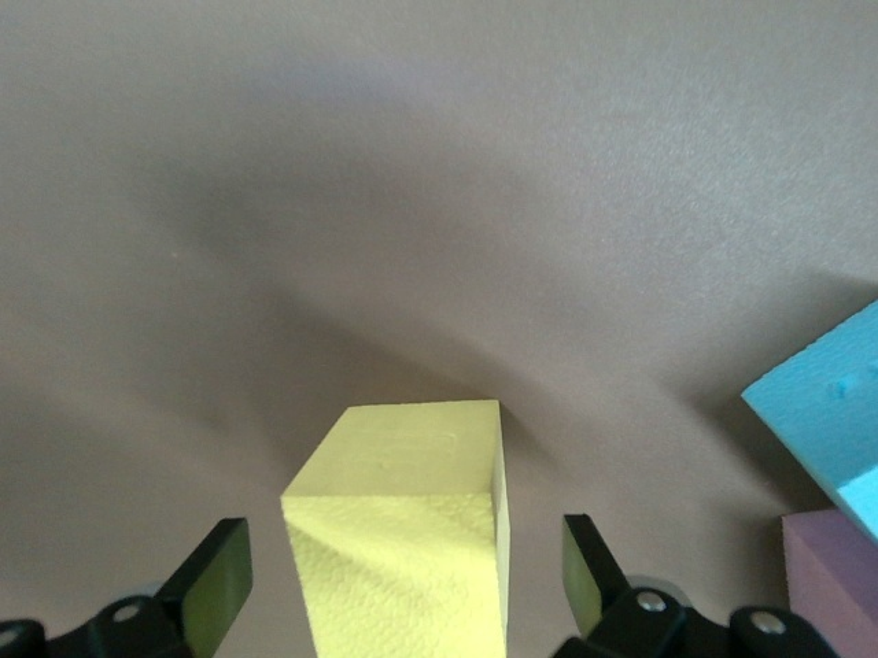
**Question:** Counting items across the picture from one side, which side, left or right, should you count from for the yellow block at (398, 514) to be counted before the purple block at (830, 555)?
**Answer:** left

**Question:** If the wrist camera were aimed at the yellow block at (398, 514), which way should it pan to aim at the blue block at (818, 398), right or left?
**Answer:** right

**Question:** If you cropped rows off the top of the photo one at a time, which of the blue block at (818, 398) or the yellow block at (398, 514) would disappear first?
**Answer:** the blue block

**Question:** If the image is split into two equal columns numbered 0 and 1 from the right, which holds the purple block at (830, 555), column 0 or column 1?
**Answer:** column 0

